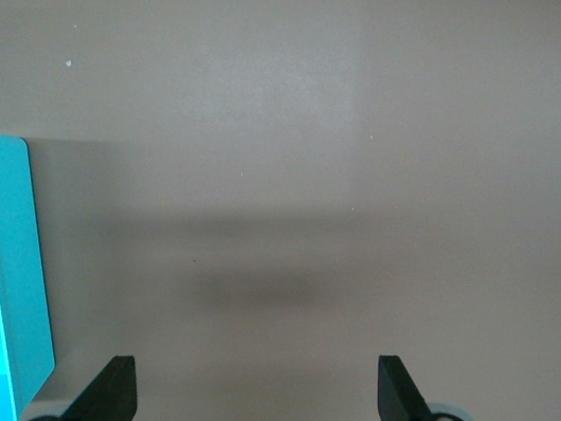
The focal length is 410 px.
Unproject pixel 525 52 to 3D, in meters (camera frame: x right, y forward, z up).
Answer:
(0.290, 0.478, 0.188)

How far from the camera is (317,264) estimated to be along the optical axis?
1.713 feet

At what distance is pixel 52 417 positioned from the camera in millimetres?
109

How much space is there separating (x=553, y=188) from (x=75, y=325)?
634mm

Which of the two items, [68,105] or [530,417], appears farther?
[530,417]

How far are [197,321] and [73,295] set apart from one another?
159 mm

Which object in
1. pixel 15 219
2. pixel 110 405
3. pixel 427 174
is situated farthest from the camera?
pixel 427 174

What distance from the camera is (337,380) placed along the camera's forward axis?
1.826ft

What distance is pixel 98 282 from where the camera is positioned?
516 millimetres

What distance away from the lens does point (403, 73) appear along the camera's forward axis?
47.8 cm

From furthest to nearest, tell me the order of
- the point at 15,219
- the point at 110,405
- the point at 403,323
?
the point at 403,323
the point at 15,219
the point at 110,405

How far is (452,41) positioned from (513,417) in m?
0.522

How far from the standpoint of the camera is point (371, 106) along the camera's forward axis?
0.484 metres

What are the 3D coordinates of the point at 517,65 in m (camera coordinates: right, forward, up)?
(0.282, 0.481, 0.173)

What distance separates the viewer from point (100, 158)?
19.09 inches

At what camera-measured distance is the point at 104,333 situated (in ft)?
1.741

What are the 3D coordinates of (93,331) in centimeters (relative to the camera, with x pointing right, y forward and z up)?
(-24.1, 52.9, -15.6)

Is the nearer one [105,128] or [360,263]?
[105,128]

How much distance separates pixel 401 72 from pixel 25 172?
45.4 cm

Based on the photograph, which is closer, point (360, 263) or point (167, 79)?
point (167, 79)

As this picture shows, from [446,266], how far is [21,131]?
54.4 cm

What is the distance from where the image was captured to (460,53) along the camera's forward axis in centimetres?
47.5

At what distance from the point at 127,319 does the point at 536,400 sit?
1.892ft
